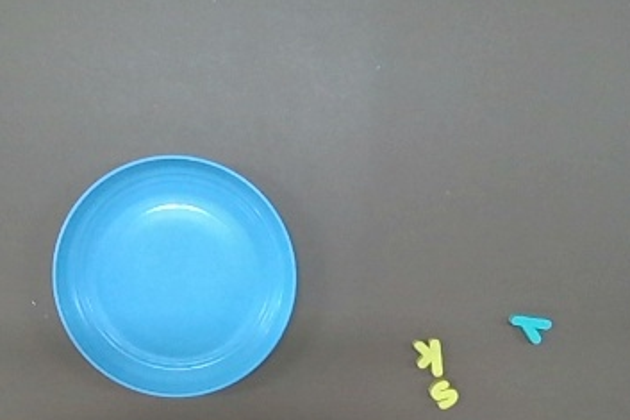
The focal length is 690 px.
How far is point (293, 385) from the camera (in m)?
0.604
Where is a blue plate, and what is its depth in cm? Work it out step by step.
Position in the image: (175, 261)
Edge pixels: (54, 276), (295, 276)
Size in the image = 295 − 54 = 241 px
Real size ≈ 19.6 cm
Depth = focal length × real size / size in the image = 690 × 19.6 / 241 = 56.1 cm
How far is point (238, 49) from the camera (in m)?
0.558
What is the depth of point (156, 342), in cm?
59.2
